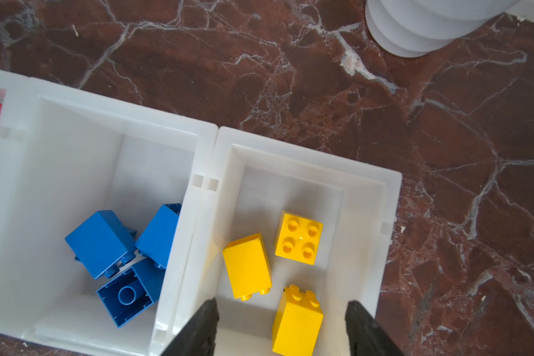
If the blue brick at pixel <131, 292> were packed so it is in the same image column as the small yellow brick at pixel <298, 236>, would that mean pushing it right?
Yes
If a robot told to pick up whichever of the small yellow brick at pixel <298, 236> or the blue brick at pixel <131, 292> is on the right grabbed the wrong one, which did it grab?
The blue brick
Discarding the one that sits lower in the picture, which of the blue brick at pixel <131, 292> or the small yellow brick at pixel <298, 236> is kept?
The small yellow brick
